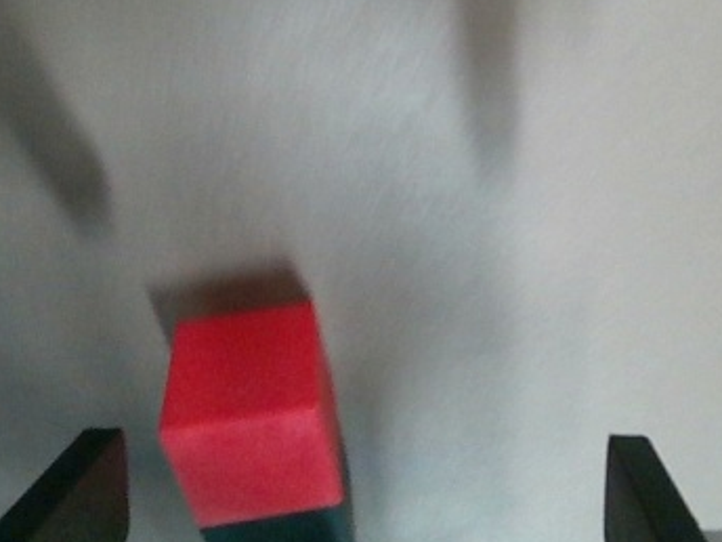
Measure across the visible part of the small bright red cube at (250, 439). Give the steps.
Actual size ≈ 4.5 cm
Edges: (230, 315), (263, 516)
Size in the image = √((263 − 230)² + (516 − 315)²) = 204 px
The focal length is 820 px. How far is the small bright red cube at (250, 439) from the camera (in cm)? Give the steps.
Distance = focal length × actual size / size in the image = 820 × 4.5 / 204 = 18.1 cm
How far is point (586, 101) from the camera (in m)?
0.181
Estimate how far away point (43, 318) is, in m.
0.194
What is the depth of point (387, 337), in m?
0.211
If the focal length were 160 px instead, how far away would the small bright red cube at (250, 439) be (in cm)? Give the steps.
Distance = focal length × actual size / size in the image = 160 × 4.5 / 204 = 3.5 cm
